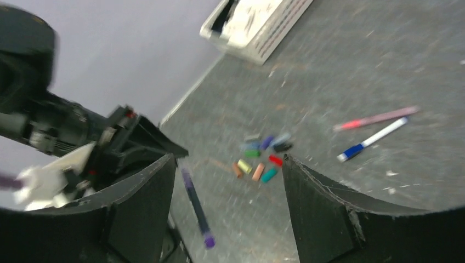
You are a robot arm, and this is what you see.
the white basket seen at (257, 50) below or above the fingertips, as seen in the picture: above
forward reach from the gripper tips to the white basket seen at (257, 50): 40.3 centimetres
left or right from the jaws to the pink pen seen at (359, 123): right
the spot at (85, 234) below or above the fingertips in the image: below
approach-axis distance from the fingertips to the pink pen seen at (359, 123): 17.4 centimetres
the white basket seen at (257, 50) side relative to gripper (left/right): right
